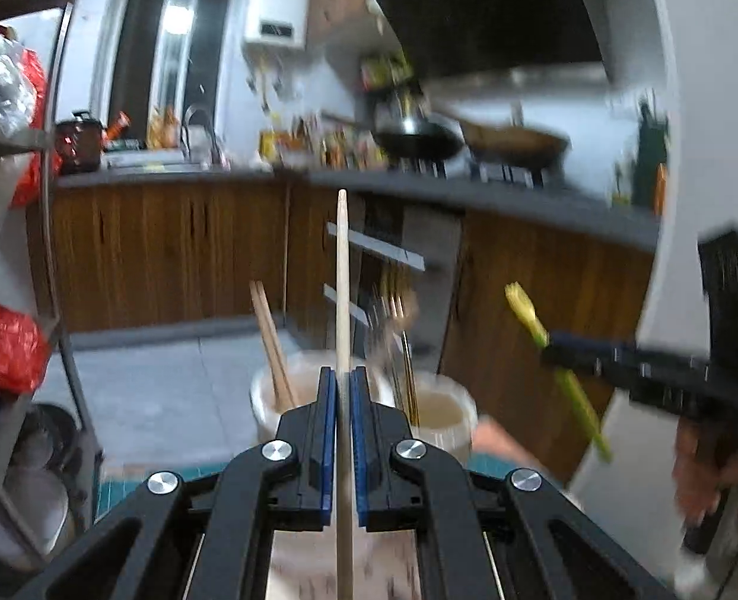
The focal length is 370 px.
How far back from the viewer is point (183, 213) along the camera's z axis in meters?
1.36

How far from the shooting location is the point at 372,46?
1619 mm

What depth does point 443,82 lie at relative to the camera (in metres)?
1.34

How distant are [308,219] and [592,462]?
50.24 inches

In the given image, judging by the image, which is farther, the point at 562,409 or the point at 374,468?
the point at 562,409

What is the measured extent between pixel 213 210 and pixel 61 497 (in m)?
1.26

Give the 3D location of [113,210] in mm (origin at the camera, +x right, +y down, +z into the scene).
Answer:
(-1033, -361, 1191)

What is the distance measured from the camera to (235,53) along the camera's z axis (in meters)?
1.67

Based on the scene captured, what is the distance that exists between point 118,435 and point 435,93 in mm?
1816

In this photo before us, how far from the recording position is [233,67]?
170.1cm

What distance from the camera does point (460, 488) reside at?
0.07 meters

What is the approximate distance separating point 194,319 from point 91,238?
60.7cm

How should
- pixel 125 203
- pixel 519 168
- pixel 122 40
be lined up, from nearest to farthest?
pixel 519 168
pixel 125 203
pixel 122 40

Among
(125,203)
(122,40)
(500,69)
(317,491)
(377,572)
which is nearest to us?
(317,491)

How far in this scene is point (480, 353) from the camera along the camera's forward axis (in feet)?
2.34

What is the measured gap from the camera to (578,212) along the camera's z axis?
0.47 meters

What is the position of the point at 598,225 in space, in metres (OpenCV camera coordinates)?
(0.333, -0.104, 0.444)

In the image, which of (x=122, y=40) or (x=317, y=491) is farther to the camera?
(x=122, y=40)

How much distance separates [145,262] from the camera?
1334mm

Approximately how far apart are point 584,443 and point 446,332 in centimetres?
39.2

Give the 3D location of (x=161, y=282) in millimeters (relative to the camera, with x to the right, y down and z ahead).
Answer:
(-897, -74, 1400)

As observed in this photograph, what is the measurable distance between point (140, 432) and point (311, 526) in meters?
1.20

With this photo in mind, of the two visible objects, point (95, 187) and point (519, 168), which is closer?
point (519, 168)
